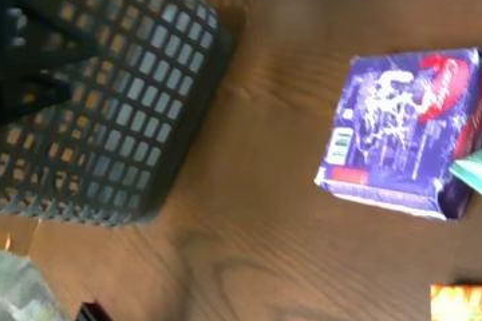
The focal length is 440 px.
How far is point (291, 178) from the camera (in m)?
0.492
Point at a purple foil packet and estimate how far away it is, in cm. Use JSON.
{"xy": [415, 111], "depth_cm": 34.1}
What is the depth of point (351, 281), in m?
0.405
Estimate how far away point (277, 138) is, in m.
0.523
